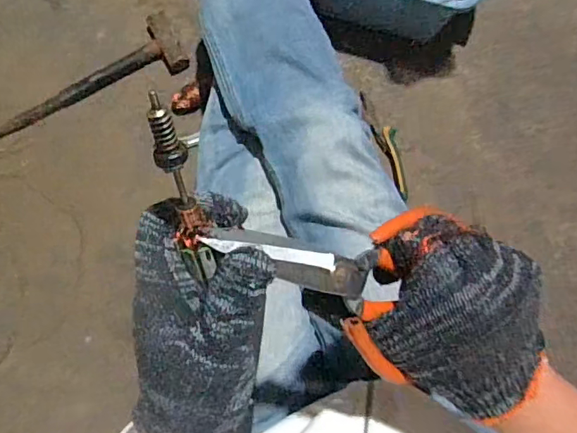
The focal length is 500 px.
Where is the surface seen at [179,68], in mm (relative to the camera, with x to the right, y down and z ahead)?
(-190, -257, 860)

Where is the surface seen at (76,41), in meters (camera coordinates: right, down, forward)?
(-0.381, -0.314, 0.878)

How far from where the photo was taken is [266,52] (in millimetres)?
652

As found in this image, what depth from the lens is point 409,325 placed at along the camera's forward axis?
28.3cm

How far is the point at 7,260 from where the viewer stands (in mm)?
826

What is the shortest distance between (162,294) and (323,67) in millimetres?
477

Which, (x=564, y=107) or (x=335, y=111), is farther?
(x=564, y=107)

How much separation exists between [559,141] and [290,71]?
21.01 inches

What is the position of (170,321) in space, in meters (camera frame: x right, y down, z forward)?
(-0.054, 0.048, 0.226)

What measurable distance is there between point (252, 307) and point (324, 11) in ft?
2.415

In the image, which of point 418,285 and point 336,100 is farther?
point 336,100

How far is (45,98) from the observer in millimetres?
856

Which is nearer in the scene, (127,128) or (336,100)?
(336,100)

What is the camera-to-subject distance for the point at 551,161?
90.5cm

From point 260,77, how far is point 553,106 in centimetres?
54.8

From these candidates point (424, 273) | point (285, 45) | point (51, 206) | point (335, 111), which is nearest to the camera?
point (424, 273)

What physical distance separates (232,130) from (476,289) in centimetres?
47.2

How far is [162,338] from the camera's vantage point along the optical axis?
22.6 centimetres

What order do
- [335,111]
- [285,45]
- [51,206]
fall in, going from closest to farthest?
[335,111] → [285,45] → [51,206]

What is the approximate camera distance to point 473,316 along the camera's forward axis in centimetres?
26.4

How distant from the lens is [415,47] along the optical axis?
847 millimetres

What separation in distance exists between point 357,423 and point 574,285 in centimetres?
74.9

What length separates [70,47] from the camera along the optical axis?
0.875m
